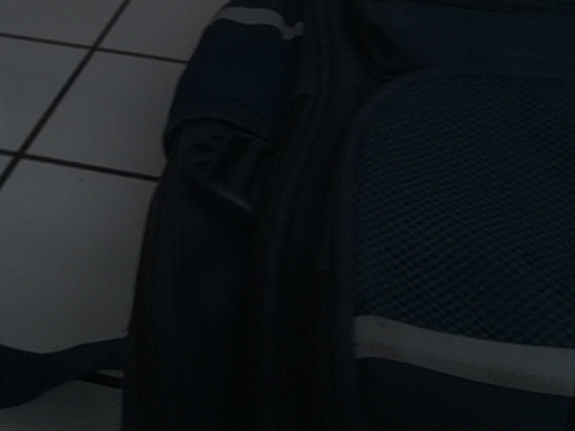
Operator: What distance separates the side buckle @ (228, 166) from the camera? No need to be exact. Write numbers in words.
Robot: Twenty-two centimetres.
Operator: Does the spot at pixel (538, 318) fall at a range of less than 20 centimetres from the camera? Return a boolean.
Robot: True
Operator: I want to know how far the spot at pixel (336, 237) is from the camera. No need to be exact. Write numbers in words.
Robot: Seventeen centimetres.
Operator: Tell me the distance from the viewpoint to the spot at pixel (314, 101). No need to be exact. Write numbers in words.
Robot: Twenty-three centimetres.
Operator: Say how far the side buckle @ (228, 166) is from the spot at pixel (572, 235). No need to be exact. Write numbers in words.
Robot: Ten centimetres.
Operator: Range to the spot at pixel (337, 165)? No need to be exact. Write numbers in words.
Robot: Nineteen centimetres.
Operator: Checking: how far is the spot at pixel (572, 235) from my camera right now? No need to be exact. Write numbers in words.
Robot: Seventeen centimetres.
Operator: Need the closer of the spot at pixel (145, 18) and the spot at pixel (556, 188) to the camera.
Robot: The spot at pixel (556, 188).
